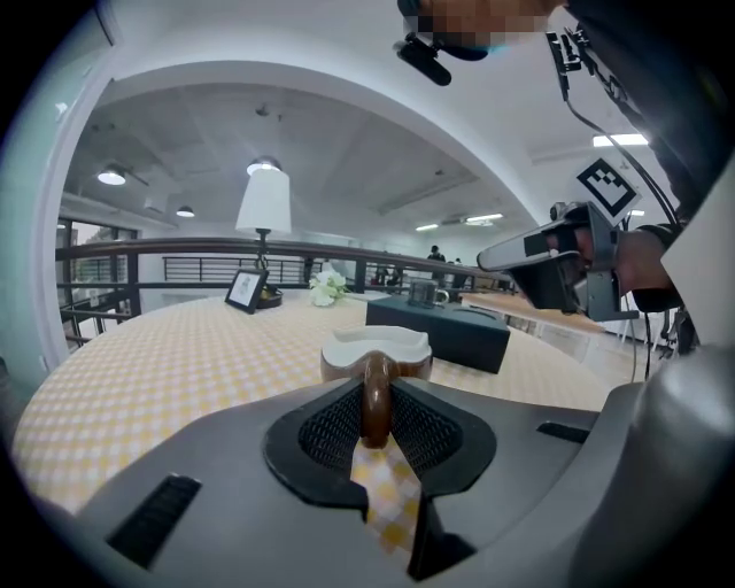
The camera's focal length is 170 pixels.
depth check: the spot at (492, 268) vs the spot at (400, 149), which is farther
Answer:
spot at (400, 149)
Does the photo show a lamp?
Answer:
Yes.
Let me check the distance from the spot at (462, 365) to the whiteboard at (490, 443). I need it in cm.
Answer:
Whiteboard not visible.
